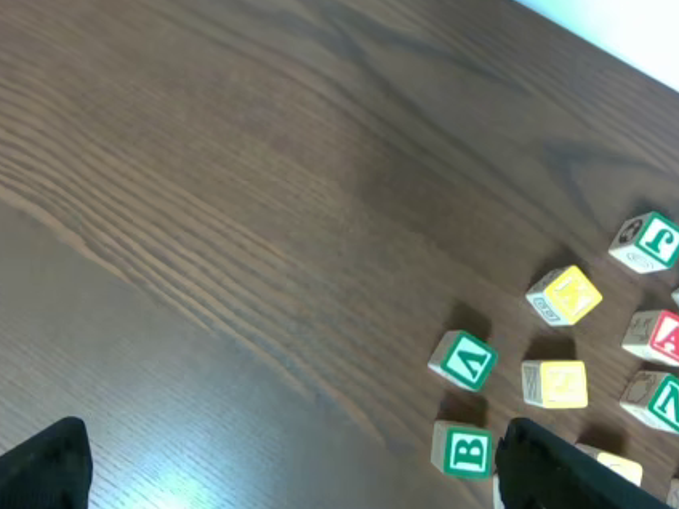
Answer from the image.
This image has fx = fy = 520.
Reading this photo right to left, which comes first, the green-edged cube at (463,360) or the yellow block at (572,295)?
the yellow block

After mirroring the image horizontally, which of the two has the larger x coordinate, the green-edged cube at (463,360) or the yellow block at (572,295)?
the green-edged cube

